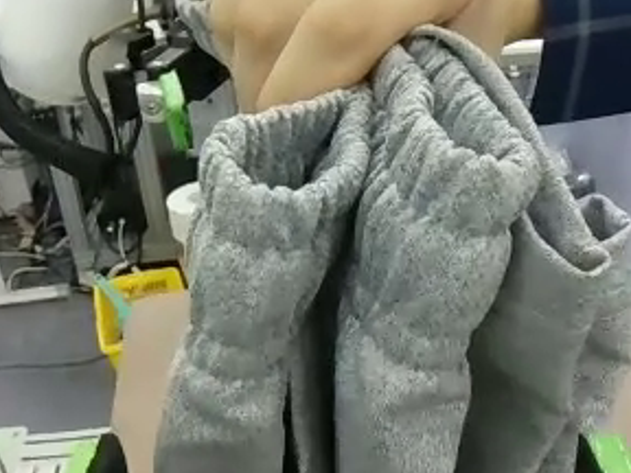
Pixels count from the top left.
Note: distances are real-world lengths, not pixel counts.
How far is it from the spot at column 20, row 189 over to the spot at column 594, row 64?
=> About 279.6 cm apart.
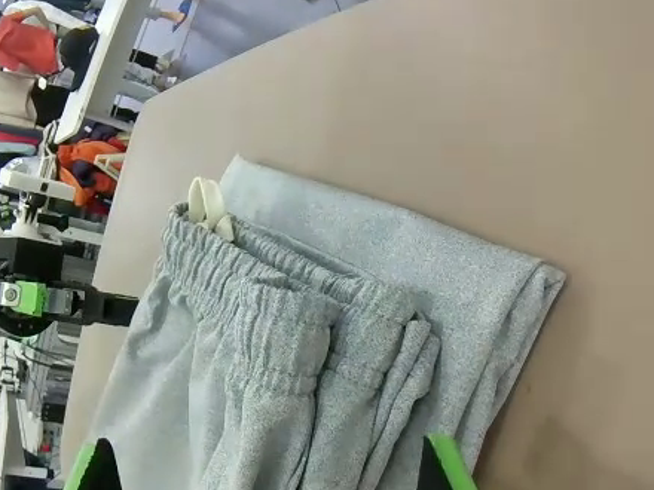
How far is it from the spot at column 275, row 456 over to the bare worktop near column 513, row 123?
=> About 17.1 cm apart.
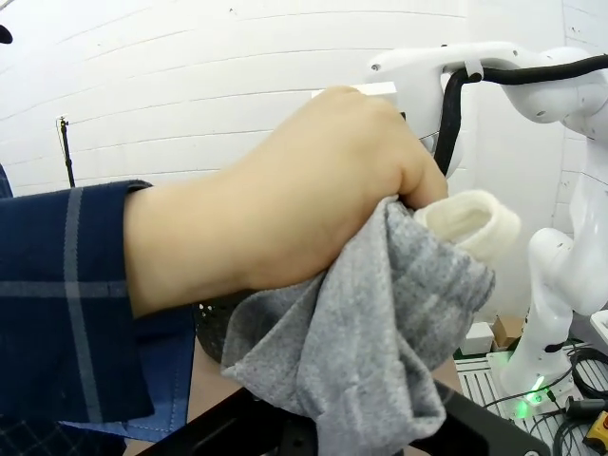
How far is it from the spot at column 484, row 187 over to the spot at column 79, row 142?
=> About 230.2 cm apart.
